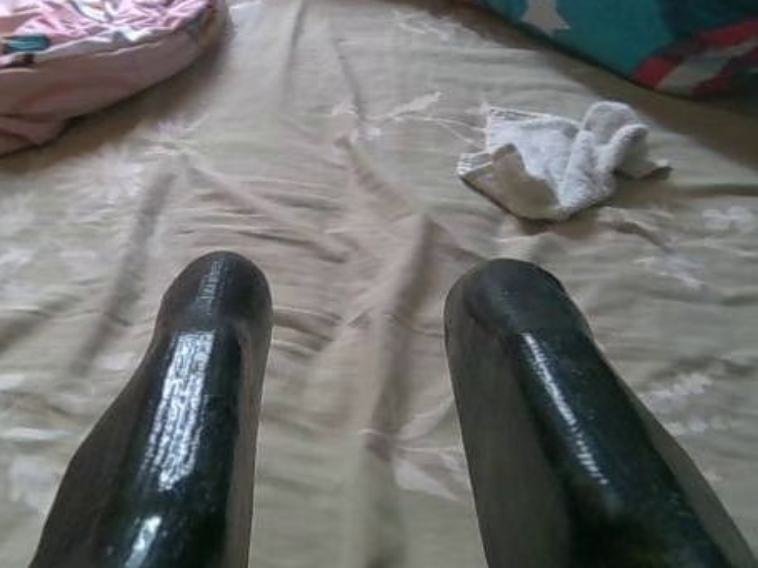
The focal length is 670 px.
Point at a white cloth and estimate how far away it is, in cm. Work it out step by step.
Pixel: (555, 160)
Endpoints: (458, 168), (651, 156)
Apparent size = √((651 − 458)² + (168 − 156)²) = 193 px
True size ≈ 15.7 cm
Depth = focal length × true size ÷ apparent size = 670 × 15.7 ÷ 193 = 54.5 cm
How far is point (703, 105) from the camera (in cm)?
58.6
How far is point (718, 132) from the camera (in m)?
0.564
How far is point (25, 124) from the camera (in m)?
0.553
